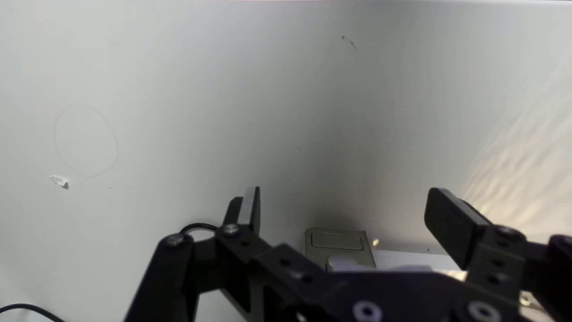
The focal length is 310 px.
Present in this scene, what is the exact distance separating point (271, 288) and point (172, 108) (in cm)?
31.0

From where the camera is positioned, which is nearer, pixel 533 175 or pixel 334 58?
pixel 334 58

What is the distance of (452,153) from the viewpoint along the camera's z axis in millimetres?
356

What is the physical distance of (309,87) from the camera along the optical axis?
0.336 m

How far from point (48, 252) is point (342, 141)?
459mm

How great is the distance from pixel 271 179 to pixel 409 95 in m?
0.185

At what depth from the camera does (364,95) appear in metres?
0.336

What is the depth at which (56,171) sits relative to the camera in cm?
40.0

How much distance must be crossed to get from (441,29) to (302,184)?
0.223 m

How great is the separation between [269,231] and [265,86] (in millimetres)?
194

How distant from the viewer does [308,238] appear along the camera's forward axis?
0.370 metres

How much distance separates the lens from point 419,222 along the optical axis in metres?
0.394

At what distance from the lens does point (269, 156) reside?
0.371 meters

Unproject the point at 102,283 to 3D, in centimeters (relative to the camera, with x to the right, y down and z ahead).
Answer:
(-27.8, 19.0, 47.4)

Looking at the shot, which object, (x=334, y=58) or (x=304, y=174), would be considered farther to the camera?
(x=304, y=174)

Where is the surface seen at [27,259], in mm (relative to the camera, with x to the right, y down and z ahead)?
(-387, 151, 465)

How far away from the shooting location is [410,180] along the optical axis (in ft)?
1.222

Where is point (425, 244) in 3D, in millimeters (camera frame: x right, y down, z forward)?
(192, 111, 406)

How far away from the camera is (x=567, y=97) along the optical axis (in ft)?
1.062

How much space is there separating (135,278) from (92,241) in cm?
8.4
